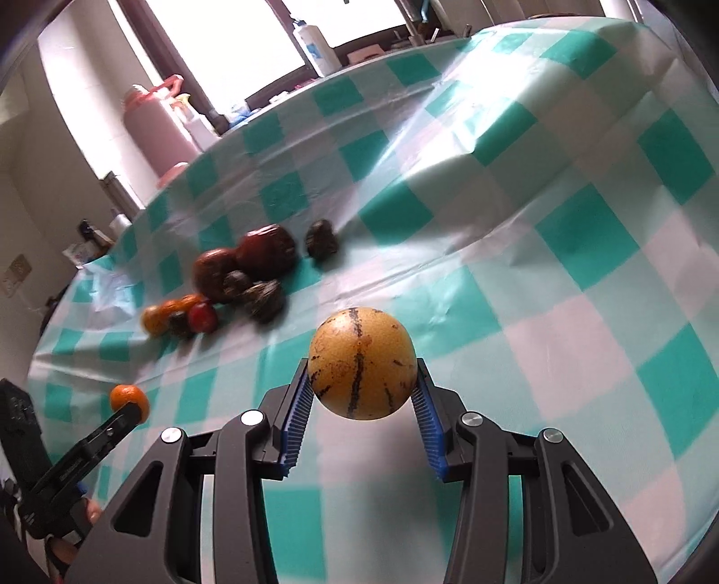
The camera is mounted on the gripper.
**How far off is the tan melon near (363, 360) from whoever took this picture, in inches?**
Relative to the camera, the tan melon near (363, 360) sits at a depth of 3.7 inches.

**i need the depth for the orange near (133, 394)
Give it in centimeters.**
The camera is separated from the orange near (133, 394) by 16.3 centimeters.

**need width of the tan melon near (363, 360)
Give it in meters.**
The tan melon near (363, 360) is roughly 0.041 meters across.

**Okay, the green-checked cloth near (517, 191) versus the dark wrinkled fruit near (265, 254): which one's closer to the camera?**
Between the green-checked cloth near (517, 191) and the dark wrinkled fruit near (265, 254), the lens is nearest to the green-checked cloth.

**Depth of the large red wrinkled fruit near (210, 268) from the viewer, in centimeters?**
The range from the camera to the large red wrinkled fruit near (210, 268) is 26.6 centimeters.

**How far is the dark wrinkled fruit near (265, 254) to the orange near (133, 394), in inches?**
The estimated distance from the orange near (133, 394) to the dark wrinkled fruit near (265, 254) is 7.2 inches.

